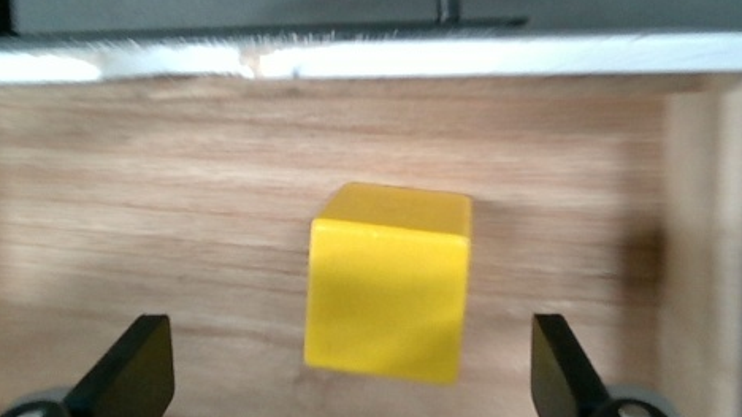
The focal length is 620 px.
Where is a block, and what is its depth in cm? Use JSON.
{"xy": [387, 248], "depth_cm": 17.1}
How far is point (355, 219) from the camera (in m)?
0.176
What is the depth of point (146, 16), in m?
0.348
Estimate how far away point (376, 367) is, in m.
0.176
